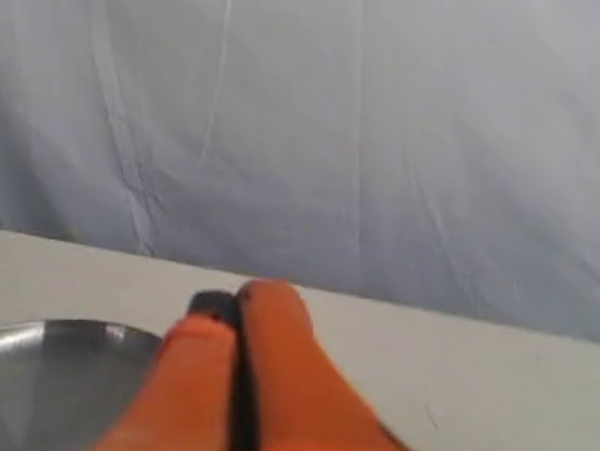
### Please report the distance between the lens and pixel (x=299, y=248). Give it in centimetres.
About 82.5 cm from the camera.

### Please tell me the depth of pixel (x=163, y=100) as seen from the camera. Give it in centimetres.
Roughly 81.1 cm.

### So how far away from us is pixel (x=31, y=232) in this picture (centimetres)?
I'd say 96.2 cm.

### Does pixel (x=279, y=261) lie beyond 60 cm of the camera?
yes

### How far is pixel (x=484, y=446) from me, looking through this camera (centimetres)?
About 53.5 cm from the camera.

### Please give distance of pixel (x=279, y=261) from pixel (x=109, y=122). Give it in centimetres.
It's about 23.5 cm.

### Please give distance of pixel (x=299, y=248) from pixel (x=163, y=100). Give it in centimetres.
They're about 20.5 cm apart.

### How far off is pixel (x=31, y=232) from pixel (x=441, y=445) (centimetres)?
Roughly 60.4 cm in a straight line.

